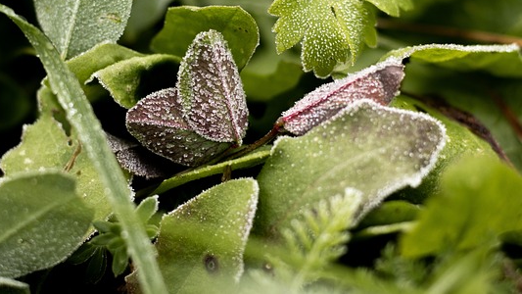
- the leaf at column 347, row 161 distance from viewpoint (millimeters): 123
